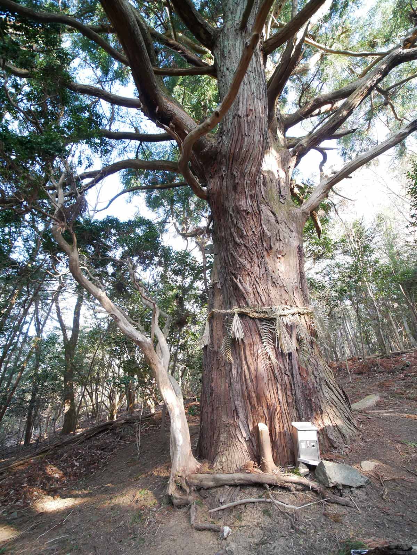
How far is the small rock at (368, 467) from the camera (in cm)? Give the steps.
Edges: (360, 464), (378, 466)
True span: about 13.0 cm
Apparent span = sqrt((378 - 360)^2 + (466 - 464)^2) = 18 px
Focal length: about 270 px
Depth = focal length * true span / apparent span = 270 * 13.0 / 18 = 195.0 cm
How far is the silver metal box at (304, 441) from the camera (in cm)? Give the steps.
Edges: (304, 421), (309, 465)
True span: about 31.6 cm
Apparent span = sqrt((309 - 304)^2 + (465 - 421)^2) = 44 px
Depth = focal length * true span / apparent span = 270 * 31.6 / 44 = 193.9 cm
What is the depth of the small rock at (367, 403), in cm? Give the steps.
Edges: (352, 410), (380, 396)
True span: about 41.7 cm
Apparent span = sqrt((380 - 352)^2 + (410 - 396)^2) = 31 px
Depth = focal length * true span / apparent span = 270 * 41.7 / 31 = 363.2 cm
